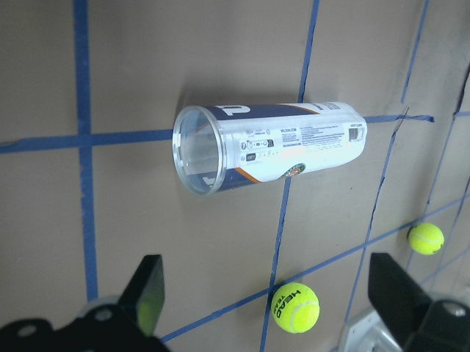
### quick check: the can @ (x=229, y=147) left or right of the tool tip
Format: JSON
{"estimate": "left"}

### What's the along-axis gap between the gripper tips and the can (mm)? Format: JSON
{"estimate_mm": 115}

